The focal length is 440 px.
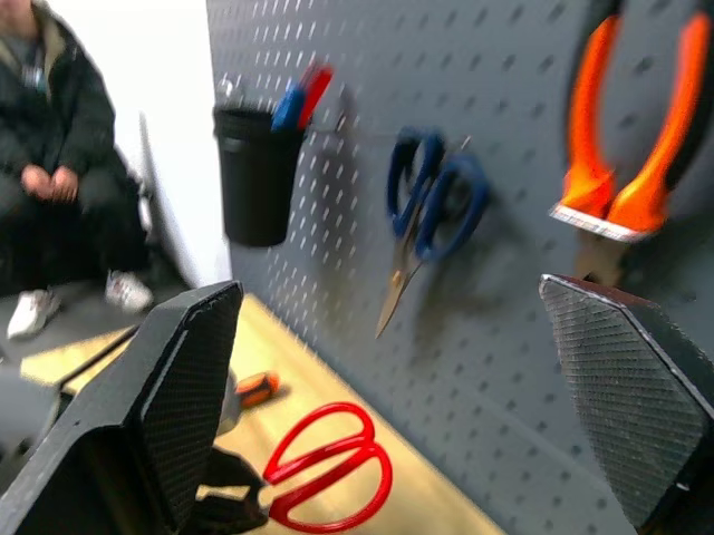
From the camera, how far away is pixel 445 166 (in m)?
0.268

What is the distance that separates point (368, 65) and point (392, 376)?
295 millimetres

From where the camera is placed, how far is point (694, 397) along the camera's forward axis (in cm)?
6.1

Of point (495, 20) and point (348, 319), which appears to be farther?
point (348, 319)

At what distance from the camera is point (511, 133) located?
0.882 feet

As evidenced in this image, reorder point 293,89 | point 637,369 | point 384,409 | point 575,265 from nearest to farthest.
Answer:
point 637,369, point 575,265, point 293,89, point 384,409

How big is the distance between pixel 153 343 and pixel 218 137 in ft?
1.158

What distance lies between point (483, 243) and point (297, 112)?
185 millimetres

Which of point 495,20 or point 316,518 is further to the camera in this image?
point 316,518

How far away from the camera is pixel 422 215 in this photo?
0.299m

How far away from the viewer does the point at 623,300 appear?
0.079m

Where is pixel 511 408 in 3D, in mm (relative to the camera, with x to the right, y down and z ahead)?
(122, 107, 332)

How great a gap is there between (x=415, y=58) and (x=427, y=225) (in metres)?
0.126

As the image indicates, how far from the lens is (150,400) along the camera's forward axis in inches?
2.43

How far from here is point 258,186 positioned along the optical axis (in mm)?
391

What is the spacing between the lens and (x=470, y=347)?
348mm

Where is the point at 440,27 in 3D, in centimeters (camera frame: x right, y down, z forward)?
(6.0, -16.1, 29.2)

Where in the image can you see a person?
(45, 166)
